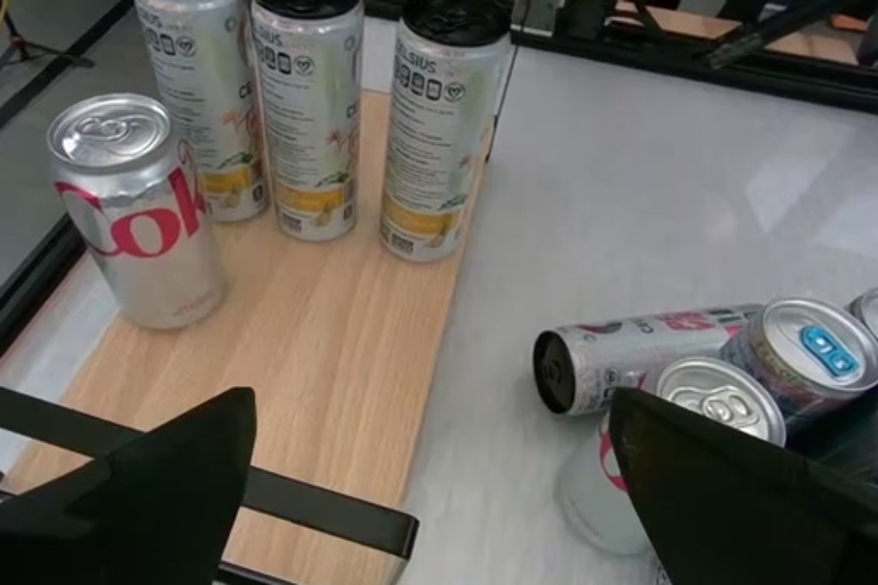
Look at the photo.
Rotate this picture by 180°. Which side is the soda can seen at (450, 31) on relative to the Diet Coke can seen at (705, 385), right or left? Right.
To list the soda can seen at (450, 31) ahead of the Diet Coke can seen at (705, 385) when naming things across the image from one edge to the other, which edge, right or left, do you begin at? Left.
Suppose the image is rotated 180 degrees. Which of the soda can seen at (450, 31) or the Diet Coke can seen at (705, 385) would end up nearer the bottom edge? The soda can.
